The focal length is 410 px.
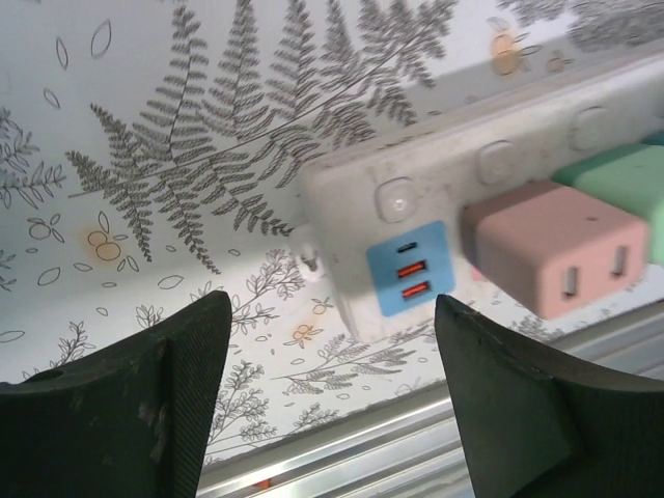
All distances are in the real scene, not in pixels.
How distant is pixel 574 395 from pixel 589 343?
238 millimetres

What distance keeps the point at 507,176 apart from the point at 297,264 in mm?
95

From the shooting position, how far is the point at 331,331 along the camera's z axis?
202 mm

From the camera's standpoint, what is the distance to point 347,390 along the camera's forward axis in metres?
0.22

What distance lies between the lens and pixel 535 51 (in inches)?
6.85

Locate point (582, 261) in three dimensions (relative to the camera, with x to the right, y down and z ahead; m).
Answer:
(0.077, 0.004, 0.122)

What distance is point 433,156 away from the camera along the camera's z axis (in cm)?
14.7

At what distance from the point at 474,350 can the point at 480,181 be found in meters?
0.08

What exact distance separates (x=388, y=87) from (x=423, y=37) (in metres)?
0.02

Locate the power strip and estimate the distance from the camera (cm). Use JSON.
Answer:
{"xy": [498, 175], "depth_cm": 15.6}

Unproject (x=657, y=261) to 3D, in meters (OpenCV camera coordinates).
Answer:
(0.108, 0.004, 0.132)

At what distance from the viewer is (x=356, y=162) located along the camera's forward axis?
5.63 inches

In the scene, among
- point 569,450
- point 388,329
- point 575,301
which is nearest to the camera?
point 569,450

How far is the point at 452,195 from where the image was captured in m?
0.16

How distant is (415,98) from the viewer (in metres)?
0.17

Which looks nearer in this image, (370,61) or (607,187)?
(607,187)

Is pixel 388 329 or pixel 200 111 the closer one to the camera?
pixel 200 111

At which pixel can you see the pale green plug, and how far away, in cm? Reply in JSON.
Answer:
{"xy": [623, 187], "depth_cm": 13.5}

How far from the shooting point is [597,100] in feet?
0.51
